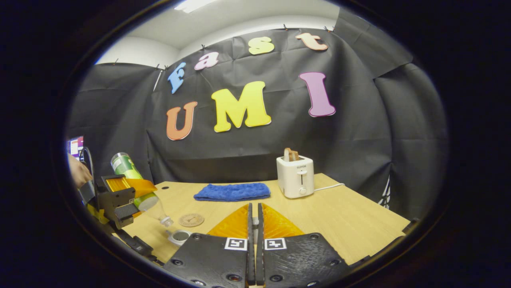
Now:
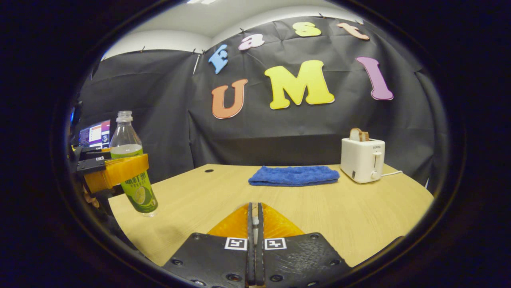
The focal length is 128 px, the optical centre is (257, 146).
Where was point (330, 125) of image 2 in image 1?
[266, 146]
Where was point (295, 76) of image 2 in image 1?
[237, 99]
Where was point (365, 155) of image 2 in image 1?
[290, 174]
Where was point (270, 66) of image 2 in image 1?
[216, 88]
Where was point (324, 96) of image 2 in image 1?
[261, 118]
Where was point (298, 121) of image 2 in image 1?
[238, 143]
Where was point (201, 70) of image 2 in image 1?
[160, 88]
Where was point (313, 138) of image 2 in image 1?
[251, 157]
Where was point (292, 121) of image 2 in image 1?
[233, 142]
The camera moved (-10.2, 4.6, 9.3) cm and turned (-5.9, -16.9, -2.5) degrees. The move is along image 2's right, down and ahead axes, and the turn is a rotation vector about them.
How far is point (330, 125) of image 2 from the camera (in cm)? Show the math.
Same point in image 1: (266, 146)
Lens distortion: too large to triangulate
Estimated depth ≈ 52.1 cm
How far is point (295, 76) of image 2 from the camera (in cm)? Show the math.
Same point in image 1: (237, 99)
Lens distortion: too large to triangulate
Estimated depth ≈ 57.4 cm
